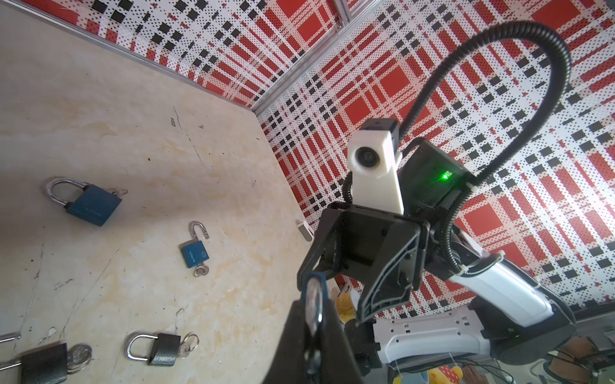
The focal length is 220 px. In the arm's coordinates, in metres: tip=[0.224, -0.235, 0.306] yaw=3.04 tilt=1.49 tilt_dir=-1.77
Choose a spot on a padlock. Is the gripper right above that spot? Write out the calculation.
Padlock: pixel (94, 205)
Spot straight below the gripper: below the image
Offset right in the image ≈ -0.117 m
Offset up in the image ≈ 0.180 m
Image right, in the arm's axes = (cos(yaw), sin(yaw)) = (cos(3.04), sin(3.04)) = (-0.995, 0.101)
Image up, in the arm's axes = (-sin(yaw), cos(yaw)) = (-0.101, -0.995)
Move = offset right × image right + offset up × image up = -0.117 × (-0.995, 0.101) + 0.180 × (-0.101, -0.995) = (0.098, -0.191) m
Goal = tip + move = (0.224, -0.235) + (0.098, -0.191) = (0.322, -0.426) m
Distance to move = √(0.098² + (-0.191)²) = 0.215 m
Lined up (within 0.02 m)? 0.215 ≥ 0.02, so no
